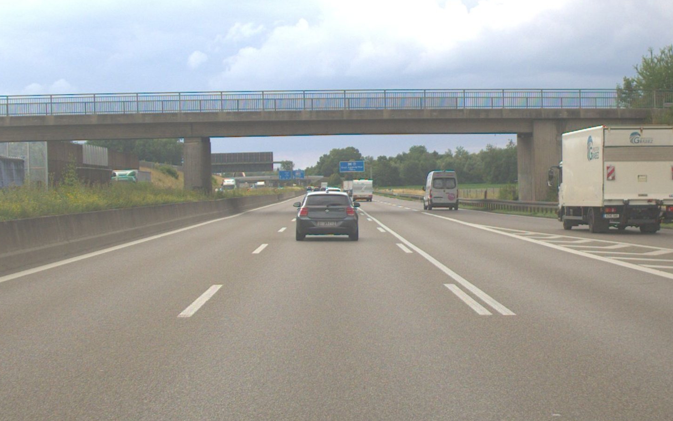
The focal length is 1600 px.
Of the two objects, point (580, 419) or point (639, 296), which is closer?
point (580, 419)

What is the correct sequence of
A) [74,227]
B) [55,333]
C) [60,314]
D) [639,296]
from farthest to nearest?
[74,227] → [639,296] → [60,314] → [55,333]

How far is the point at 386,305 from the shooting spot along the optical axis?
2024 cm

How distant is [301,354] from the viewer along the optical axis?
47.7 feet

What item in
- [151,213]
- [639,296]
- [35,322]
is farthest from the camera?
[151,213]

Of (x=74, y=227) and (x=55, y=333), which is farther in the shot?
(x=74, y=227)

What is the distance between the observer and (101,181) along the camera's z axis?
48.8 meters

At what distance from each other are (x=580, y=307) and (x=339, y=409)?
973 centimetres

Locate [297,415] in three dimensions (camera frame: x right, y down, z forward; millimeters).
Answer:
(-258, 1364, 10731)

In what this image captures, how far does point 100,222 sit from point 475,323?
23.1 meters

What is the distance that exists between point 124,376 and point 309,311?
6.61 m

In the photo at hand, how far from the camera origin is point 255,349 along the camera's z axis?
49.3 ft

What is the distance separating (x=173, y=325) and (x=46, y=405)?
6.32m

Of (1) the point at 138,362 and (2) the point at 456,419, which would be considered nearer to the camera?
(2) the point at 456,419

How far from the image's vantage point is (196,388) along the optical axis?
12150 millimetres

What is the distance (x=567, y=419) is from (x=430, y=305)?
9842 millimetres

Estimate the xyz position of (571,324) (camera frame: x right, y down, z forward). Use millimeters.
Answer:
(2596, 1252, 17695)

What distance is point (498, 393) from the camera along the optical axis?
11874mm

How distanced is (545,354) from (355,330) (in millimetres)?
2980

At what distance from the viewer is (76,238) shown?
3606cm

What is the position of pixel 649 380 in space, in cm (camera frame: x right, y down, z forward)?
(248, 133, 1264)

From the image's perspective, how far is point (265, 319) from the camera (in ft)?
60.4

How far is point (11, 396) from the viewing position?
38.4ft
